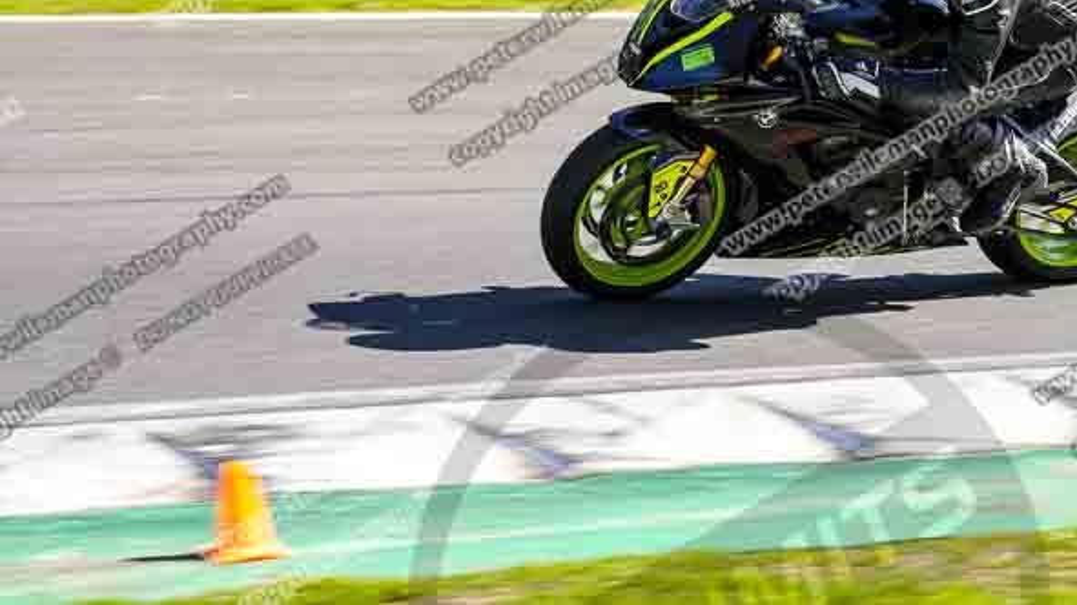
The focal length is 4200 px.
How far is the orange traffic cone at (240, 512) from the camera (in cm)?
1103.9
